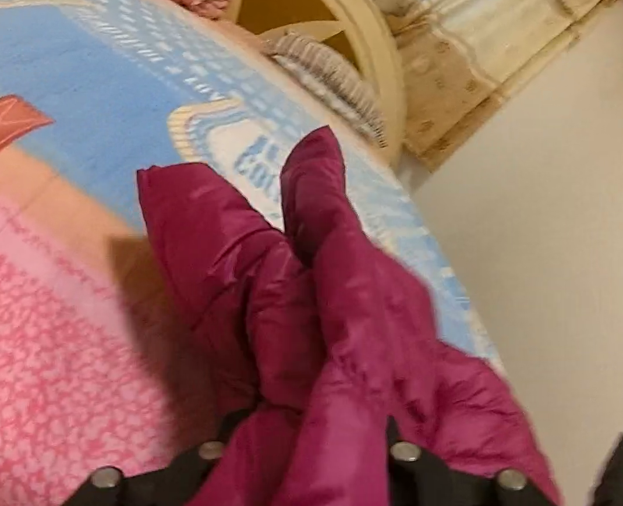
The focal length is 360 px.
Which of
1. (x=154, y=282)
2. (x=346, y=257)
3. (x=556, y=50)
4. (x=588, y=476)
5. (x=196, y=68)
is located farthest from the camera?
(x=556, y=50)

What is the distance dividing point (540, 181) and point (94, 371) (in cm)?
210.2

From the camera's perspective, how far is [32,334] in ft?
0.325

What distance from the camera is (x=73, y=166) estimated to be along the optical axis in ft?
0.564

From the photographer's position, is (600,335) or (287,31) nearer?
(600,335)

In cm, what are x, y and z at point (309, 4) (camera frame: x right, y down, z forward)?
(-0.6, -109.0, 128.2)

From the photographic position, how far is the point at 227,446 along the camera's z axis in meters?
0.078

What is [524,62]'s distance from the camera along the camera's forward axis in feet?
4.579

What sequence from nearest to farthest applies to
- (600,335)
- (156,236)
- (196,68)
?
(156,236)
(196,68)
(600,335)

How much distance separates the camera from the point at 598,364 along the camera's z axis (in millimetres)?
959

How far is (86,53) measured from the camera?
270 mm

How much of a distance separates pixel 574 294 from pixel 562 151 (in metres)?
0.926

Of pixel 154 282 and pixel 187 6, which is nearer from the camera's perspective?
pixel 154 282

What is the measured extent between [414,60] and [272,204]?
1526 millimetres

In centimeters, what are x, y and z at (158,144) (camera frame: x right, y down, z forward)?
(-12.1, -8.9, 25.7)

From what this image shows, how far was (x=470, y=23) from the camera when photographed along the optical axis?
133.9 centimetres

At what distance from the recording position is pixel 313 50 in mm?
1218

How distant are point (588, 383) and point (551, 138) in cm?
139.4

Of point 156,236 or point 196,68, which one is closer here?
point 156,236

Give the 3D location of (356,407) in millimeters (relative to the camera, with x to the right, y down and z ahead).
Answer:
(11, 37, 80)

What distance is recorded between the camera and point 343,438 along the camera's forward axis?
0.233 ft

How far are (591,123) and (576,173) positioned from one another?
432mm

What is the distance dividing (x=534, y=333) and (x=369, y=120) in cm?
112.0
